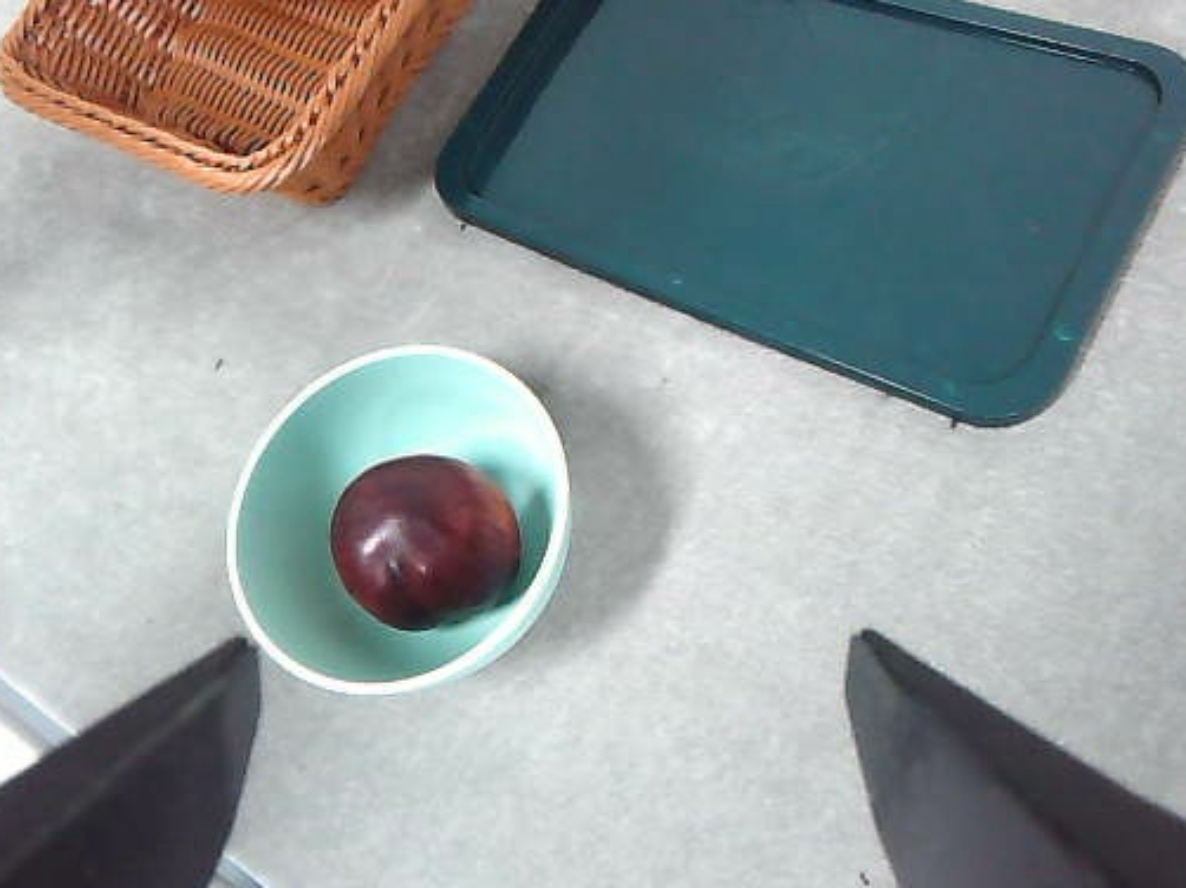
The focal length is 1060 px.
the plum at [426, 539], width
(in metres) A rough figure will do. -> 0.06 m
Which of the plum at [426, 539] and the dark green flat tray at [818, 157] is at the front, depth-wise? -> the plum
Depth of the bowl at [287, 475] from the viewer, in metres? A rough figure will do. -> 0.38 m
